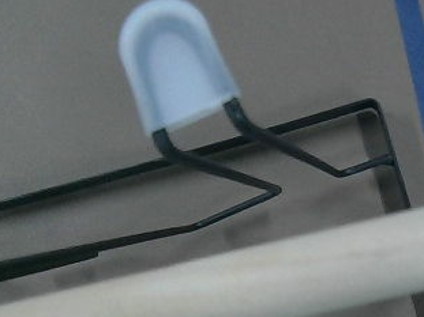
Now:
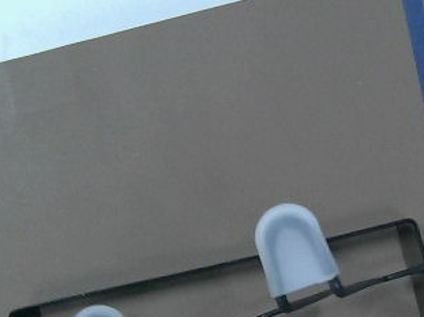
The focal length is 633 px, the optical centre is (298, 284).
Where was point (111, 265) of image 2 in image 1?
[19, 175]
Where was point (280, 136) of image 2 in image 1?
[212, 8]
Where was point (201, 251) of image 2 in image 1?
[124, 153]
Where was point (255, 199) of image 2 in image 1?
hidden
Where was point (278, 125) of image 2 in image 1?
out of view
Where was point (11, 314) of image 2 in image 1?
out of view
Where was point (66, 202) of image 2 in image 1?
out of view
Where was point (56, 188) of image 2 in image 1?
out of view
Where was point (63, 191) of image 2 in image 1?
out of view
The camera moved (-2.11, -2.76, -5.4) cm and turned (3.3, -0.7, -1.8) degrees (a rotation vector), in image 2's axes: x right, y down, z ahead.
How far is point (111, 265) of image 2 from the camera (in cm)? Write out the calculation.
Match in image 1: (19, 175)
Lens distortion: small
Without the rotation = (19, 175) rotated by (-3.3, 0.7, 1.8) degrees = (33, 204)
Parallax in x = 33 - 111 = -78 px
Pixels from centre = 33 - 298 = -265 px
Depth = (focal length * move right - pixels from centre * move ahead) / parallax = (633 * (-2.11) - (-265) * (-5.4)) / (-78) = (-1335.63 - 1431) / (-78) = -2766.63 / (-78) = 35.5 cm
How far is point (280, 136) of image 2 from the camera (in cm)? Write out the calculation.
Match in image 1: (212, 8)
Lens distortion: small
Without the rotation = (212, 8) rotated by (-3.3, 0.7, 1.8) degrees = (230, 48)
Parallax in y = 48 - 136 = -88 px
Pixels from centre = 48 - 284 = -236 px
Depth = (focal length * move down - pixels from centre * move ahead) / parallax = (633 * (-2.76) - (-236) * (-5.4)) / (-88) = (-1747.08 - 1274.4) / (-88) = -3021.48 / (-88) = 34.3 cm
